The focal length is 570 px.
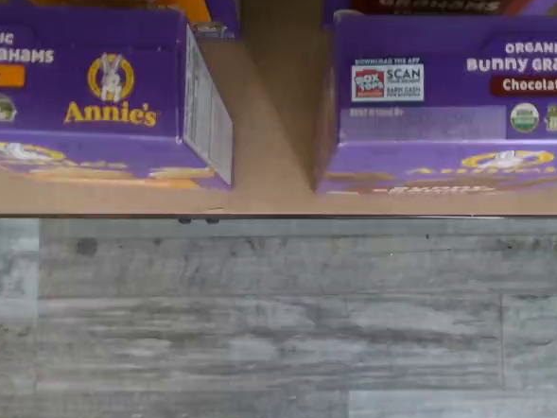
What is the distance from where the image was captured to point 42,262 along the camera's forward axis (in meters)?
0.47

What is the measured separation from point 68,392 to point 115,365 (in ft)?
0.14

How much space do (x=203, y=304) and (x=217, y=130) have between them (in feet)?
0.66

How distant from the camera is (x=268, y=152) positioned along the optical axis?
0.40 metres

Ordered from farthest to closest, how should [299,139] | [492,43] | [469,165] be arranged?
[299,139] > [469,165] > [492,43]

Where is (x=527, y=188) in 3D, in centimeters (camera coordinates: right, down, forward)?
(15.1, -1.2, 34.6)

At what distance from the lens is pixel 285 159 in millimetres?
398

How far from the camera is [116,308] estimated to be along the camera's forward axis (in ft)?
1.51

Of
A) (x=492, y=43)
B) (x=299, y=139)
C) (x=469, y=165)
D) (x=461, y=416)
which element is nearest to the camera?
(x=492, y=43)

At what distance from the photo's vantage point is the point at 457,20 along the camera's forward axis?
0.20 metres

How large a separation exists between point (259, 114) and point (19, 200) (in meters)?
0.18

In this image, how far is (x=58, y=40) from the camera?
0.20 meters

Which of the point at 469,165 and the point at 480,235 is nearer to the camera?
the point at 469,165

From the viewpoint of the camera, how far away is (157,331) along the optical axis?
46.0 centimetres

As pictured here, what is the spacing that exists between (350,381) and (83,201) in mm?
246

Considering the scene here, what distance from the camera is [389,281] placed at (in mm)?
461

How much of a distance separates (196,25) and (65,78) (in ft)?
0.62

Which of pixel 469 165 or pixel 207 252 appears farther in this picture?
pixel 207 252

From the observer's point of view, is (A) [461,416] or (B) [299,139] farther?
(A) [461,416]

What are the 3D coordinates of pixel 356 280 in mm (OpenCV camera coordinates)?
(64, 58, 461)

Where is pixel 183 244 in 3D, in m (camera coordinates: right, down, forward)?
(-0.077, 0.029, 0.465)

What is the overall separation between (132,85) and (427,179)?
0.494 ft

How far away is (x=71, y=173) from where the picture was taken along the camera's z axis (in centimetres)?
29.4
